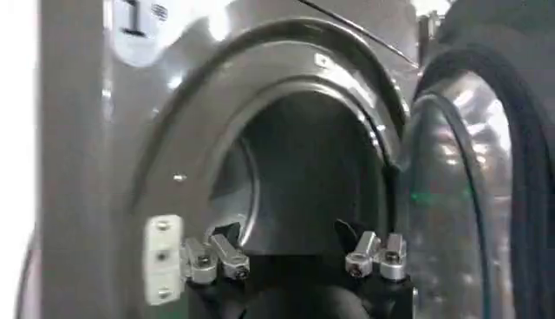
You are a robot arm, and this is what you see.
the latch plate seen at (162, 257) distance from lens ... 272 mm
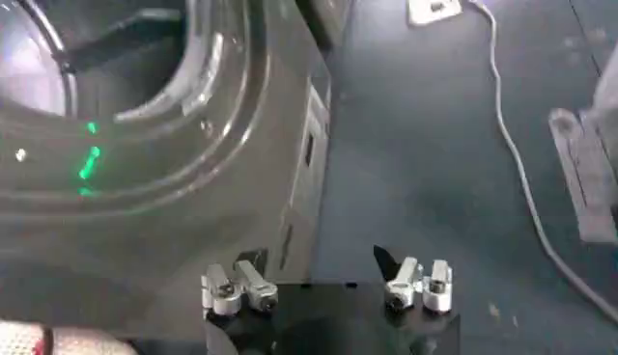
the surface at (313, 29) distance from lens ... 770 mm
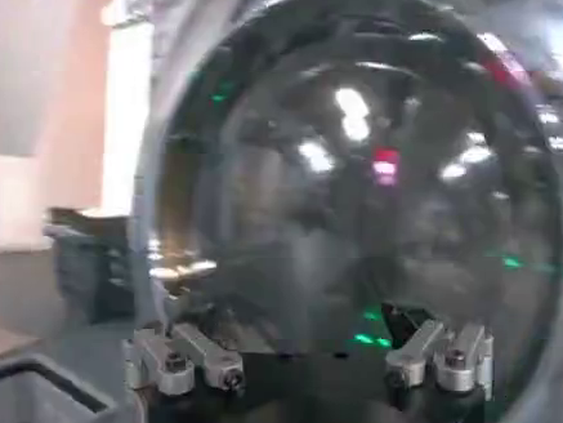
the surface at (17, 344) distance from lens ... 1460 mm
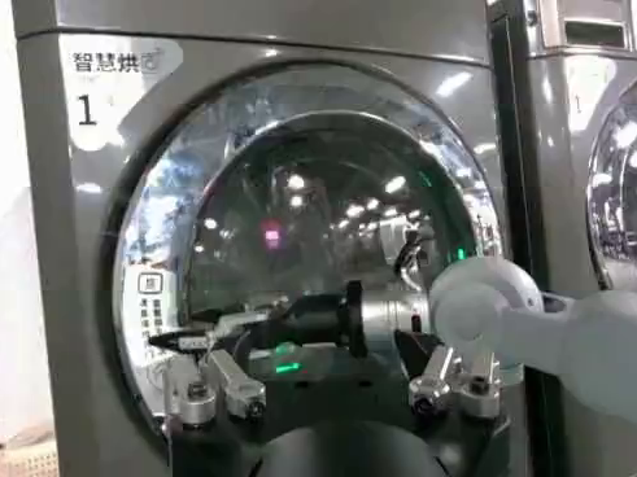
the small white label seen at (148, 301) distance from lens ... 459 mm
